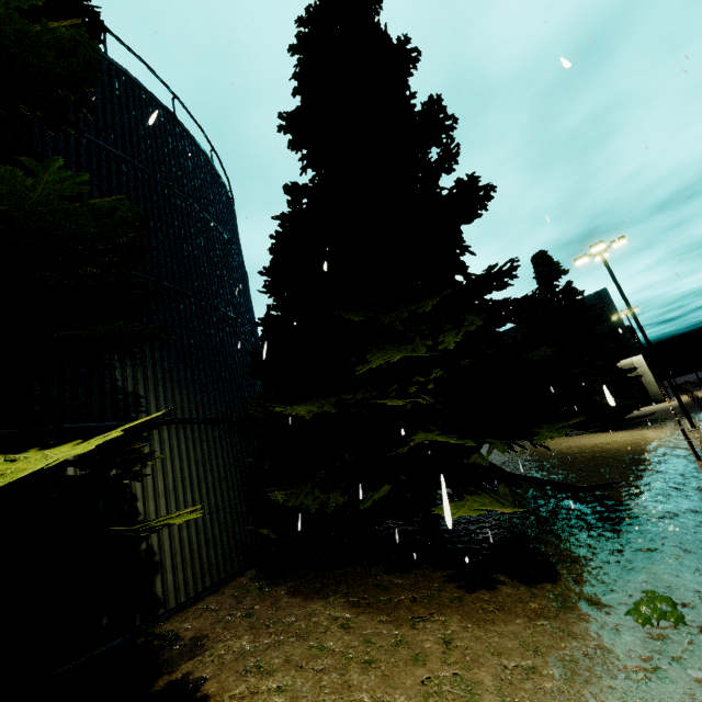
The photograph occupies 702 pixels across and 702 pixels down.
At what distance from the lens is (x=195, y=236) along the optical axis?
9461 millimetres

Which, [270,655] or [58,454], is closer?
[58,454]

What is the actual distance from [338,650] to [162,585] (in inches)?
124

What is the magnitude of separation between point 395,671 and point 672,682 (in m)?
2.54

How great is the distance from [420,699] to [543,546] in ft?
12.4

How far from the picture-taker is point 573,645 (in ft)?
12.4

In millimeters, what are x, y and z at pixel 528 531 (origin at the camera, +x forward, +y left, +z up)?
(6785, -3424, -3488)

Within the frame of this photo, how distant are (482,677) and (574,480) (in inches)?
319

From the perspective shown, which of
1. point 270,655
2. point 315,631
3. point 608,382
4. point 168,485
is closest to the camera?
point 270,655

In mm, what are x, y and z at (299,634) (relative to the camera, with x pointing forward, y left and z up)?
(4617, 671, -3730)

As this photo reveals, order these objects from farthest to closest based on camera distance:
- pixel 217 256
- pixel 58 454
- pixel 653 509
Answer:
pixel 217 256 > pixel 653 509 > pixel 58 454

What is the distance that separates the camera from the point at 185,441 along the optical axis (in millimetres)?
6855

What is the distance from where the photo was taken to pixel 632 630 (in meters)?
3.85

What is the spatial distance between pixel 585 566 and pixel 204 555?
20.5ft

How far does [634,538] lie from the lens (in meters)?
5.67

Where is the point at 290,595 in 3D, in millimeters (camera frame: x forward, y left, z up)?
(5746, 997, -3995)

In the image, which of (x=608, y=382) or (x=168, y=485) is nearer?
(x=168, y=485)

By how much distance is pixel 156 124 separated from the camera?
955cm

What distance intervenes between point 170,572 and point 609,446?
16.6 metres

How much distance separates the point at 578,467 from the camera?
11.6m

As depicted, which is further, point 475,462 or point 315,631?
point 475,462

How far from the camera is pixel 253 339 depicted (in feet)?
37.6

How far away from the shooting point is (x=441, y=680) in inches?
139
